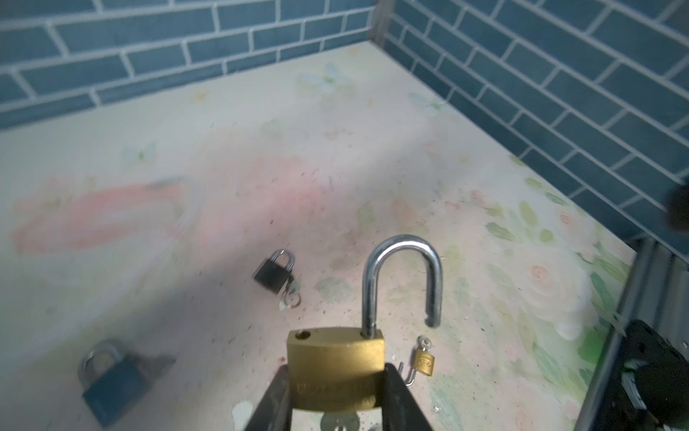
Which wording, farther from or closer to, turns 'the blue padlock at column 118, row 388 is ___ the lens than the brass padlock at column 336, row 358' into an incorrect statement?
closer to
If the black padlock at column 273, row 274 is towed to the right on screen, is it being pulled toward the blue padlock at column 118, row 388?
no
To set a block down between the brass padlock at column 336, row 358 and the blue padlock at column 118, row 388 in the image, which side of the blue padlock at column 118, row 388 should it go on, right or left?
right
